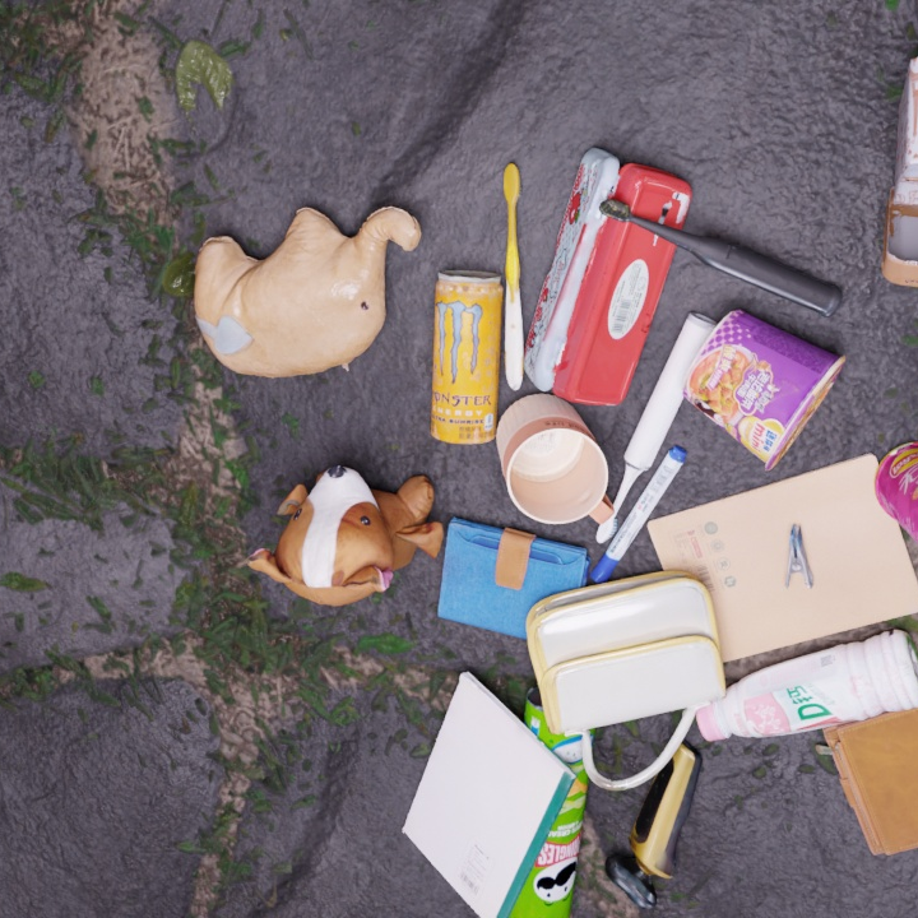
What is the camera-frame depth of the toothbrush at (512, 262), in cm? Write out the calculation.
Edge pixels: (513, 162), (513, 391)
Real size across the view ≈ 19.5 cm
Size in pixels = 391 − 162 = 229 px
Focal length ≈ 1170 px
Depth = focal length × real size / size in pixels = 1170 × 19.5 / 229 = 99.6 cm
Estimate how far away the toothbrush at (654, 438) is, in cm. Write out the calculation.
Edge pixels: (704, 315), (601, 542)
Real size across the view ≈ 21.7 cm
Size in pixels = √((704 − 601)² + (542 − 315)²) = 249 px
Depth = focal length × real size / size in pixels = 1170 × 21.7 / 249 = 102.0 cm
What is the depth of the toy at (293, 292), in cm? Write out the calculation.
Edge pixels: (200, 248), (416, 248)
Real size across the view ≈ 18.9 cm
Size in pixels = 416 − 200 = 216 px
Depth = focal length × real size / size in pixels = 1170 × 18.9 / 216 = 102.4 cm
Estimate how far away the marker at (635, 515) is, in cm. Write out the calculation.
Edge pixels: (682, 448), (594, 583)
Real size across the view ≈ 14.4 cm
Size in pixels = √((682 − 594)² + (583 − 448)²) = 161 px
Depth = focal length × real size / size in pixels = 1170 × 14.4 / 161 = 104.6 cm
